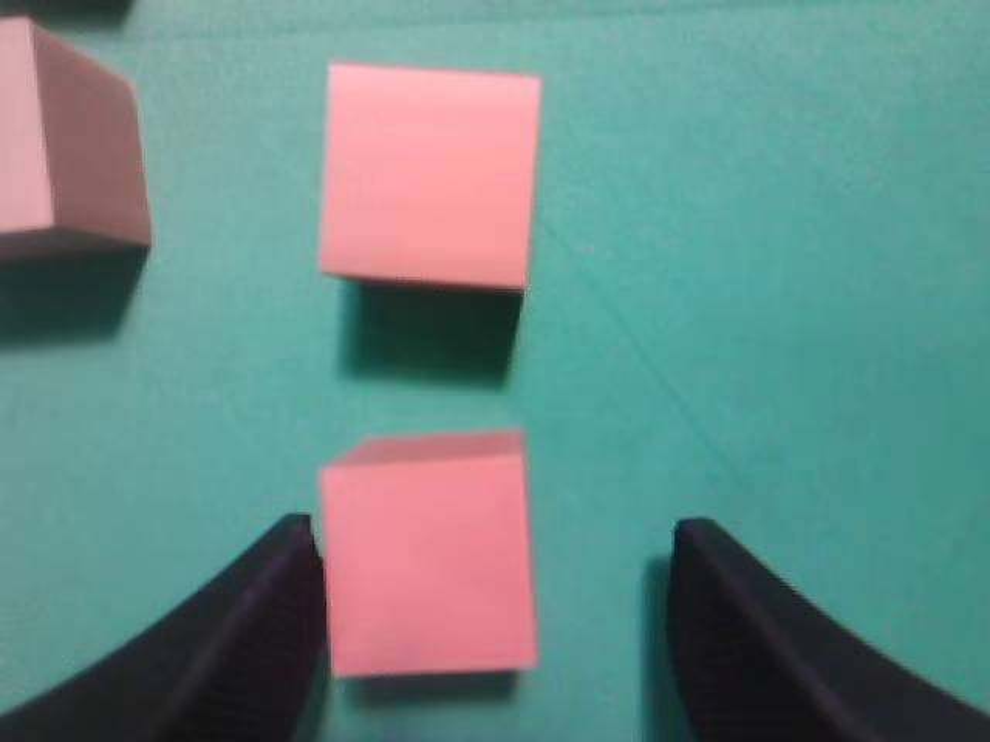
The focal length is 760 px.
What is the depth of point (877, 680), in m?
0.075
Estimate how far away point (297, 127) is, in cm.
13.5
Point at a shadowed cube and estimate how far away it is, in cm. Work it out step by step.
Location: (73, 194)
Endpoints: (75, 50), (75, 251)
Size in the image = 251 − 50 = 201 px
Actual size ≈ 3.1 cm
Depth = focal length × actual size / size in the image = 760 × 3.1 / 201 = 11.7 cm
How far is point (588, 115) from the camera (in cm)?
13.4
